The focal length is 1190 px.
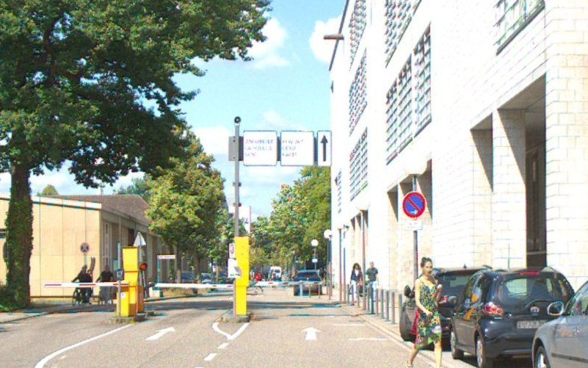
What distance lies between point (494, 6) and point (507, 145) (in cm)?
314

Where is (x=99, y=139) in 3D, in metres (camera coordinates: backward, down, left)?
(-49.03, -1.71, 8.02)

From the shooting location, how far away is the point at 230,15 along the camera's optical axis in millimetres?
44323

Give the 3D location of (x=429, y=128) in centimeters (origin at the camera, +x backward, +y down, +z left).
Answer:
(-3892, -173, -443)

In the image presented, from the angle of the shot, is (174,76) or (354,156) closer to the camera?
(174,76)

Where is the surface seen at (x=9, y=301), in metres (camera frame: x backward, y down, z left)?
(-44.70, 4.24, 10.83)

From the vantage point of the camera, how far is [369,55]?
205 ft

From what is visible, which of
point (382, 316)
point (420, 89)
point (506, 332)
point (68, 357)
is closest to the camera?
point (506, 332)

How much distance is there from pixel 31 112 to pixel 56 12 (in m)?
3.75

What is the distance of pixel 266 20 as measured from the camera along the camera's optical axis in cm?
4810

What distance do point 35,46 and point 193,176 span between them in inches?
1381

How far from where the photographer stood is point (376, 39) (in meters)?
59.8

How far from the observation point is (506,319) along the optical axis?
1722cm

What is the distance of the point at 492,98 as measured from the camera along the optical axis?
27730 millimetres

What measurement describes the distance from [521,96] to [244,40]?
81.2 ft

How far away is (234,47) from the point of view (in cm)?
4793

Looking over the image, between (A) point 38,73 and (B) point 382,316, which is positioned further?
(A) point 38,73

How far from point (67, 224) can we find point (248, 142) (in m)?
29.5

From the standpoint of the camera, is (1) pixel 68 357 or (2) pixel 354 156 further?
(2) pixel 354 156

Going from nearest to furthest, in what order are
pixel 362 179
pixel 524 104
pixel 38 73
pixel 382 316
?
pixel 524 104, pixel 382 316, pixel 38 73, pixel 362 179

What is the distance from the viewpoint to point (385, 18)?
5457cm

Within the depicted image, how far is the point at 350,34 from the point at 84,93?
33.7 metres

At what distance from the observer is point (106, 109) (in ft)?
158
